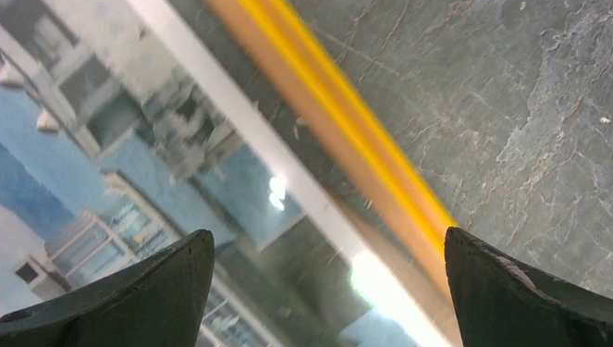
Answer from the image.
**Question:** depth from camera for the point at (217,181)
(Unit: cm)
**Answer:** 20.8

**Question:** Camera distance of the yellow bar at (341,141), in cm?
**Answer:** 20.5

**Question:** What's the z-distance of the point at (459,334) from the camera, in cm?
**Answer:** 22.1

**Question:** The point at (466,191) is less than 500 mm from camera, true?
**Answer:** yes

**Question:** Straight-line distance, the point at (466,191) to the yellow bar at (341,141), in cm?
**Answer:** 7.3

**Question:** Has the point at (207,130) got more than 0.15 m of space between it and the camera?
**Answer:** yes

